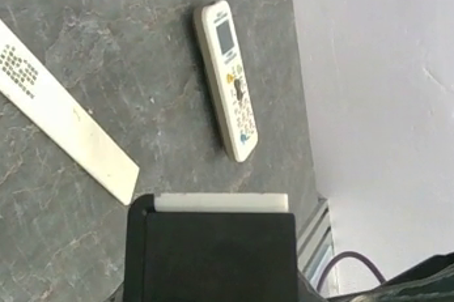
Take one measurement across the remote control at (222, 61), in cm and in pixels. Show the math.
Real span ≈ 13.0 cm
Edge pixels: (210, 5), (245, 160)
Span in pixels = √((245 - 210)² + (160 - 5)²) = 159 px
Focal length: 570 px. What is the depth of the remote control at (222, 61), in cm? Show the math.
Depth = focal length · real span / span in pixels = 570 · 13.0 / 159 = 46.6 cm
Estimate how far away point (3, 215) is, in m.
0.267
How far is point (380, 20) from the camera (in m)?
0.723
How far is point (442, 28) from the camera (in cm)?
70.2
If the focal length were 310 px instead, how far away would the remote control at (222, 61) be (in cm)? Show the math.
Depth = focal length · real span / span in pixels = 310 · 13.0 / 159 = 25.3 cm
